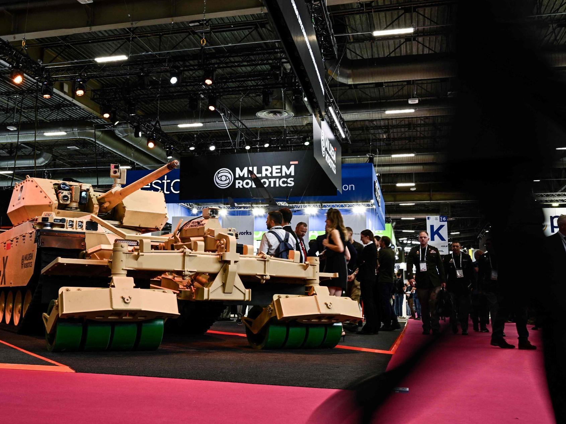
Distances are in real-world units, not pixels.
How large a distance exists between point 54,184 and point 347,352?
4.88 metres

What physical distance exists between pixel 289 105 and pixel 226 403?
17255 millimetres

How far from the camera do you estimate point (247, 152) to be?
18.3m

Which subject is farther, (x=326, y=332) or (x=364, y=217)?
(x=364, y=217)

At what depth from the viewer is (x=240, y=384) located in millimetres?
4010

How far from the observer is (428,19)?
50.1 ft

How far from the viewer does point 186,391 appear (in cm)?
356

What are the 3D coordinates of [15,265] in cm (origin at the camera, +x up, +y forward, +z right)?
(-70, 797, -350)

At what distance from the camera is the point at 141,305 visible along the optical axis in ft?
18.5

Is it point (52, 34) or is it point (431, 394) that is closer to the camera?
point (431, 394)

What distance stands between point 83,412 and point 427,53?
15.2 meters

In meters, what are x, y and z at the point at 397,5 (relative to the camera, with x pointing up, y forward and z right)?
(4.63, 14.07, 2.55)

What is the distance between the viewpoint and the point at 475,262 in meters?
12.6

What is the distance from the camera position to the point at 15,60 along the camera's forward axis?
14.0 meters

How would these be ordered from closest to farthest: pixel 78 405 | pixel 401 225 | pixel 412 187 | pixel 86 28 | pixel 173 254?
pixel 78 405 → pixel 173 254 → pixel 86 28 → pixel 412 187 → pixel 401 225

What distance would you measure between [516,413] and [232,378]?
1.86 m

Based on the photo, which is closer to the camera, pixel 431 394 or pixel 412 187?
pixel 431 394

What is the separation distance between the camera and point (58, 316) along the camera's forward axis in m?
5.51

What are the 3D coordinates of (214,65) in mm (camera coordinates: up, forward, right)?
(3777, 15834, -1752)

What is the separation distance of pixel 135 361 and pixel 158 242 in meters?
2.79

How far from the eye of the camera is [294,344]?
281 inches

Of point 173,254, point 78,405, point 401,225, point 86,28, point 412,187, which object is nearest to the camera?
point 78,405

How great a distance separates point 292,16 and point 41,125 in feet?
58.7
